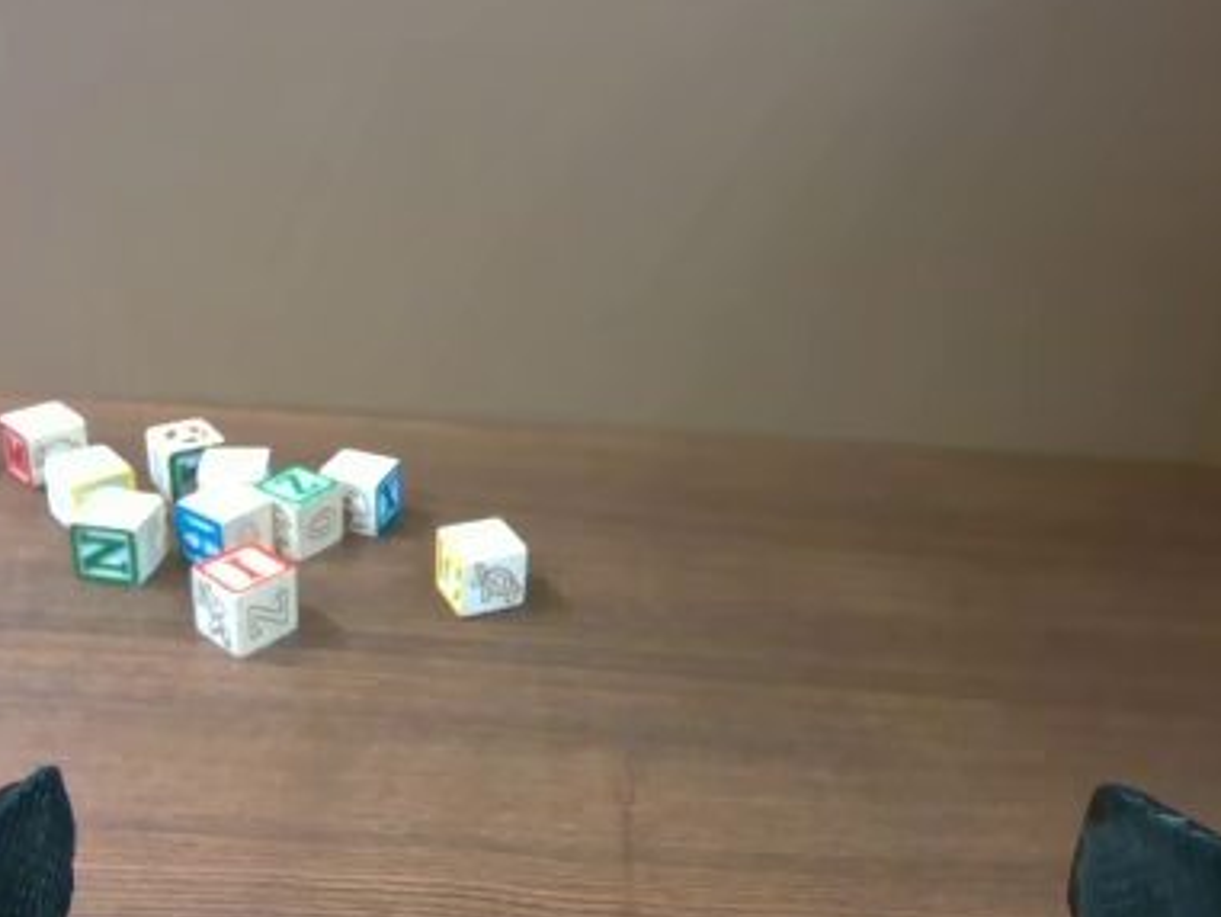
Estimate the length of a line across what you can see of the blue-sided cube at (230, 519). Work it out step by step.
Actual size: about 4.1 cm
Endpoints: (176, 532), (270, 510)
Apparent size = sqrt((270 - 176)^2 + (532 - 510)^2) = 97 px
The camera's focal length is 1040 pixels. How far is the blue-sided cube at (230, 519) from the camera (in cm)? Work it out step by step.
Depth = focal length * actual size / apparent size = 1040 * 4.1 / 97 = 44.0 cm
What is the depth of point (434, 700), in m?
0.393
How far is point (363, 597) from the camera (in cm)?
44.9
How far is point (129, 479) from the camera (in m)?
0.477
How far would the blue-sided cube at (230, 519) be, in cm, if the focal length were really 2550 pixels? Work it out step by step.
Depth = focal length * actual size / apparent size = 2550 * 4.1 / 97 = 107.8 cm
